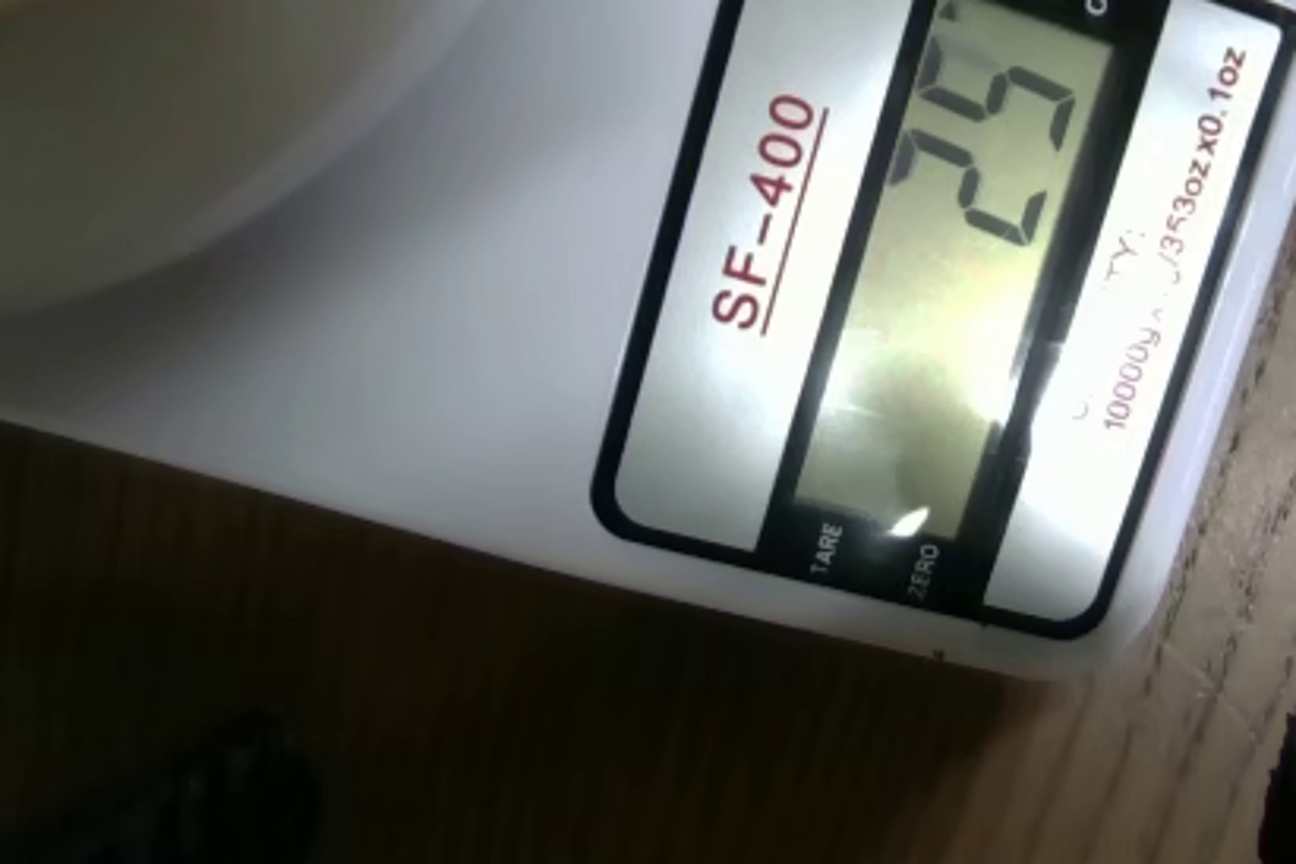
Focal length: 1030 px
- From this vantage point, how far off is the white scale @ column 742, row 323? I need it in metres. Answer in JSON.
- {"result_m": 0.099}
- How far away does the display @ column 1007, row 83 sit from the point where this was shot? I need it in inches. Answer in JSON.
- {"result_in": 3.9}
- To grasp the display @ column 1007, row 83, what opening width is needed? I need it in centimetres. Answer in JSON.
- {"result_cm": 1.8}
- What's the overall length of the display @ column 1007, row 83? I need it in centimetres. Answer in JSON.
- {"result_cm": 5.1}
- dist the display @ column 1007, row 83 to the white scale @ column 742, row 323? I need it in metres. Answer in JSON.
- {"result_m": 0.035}
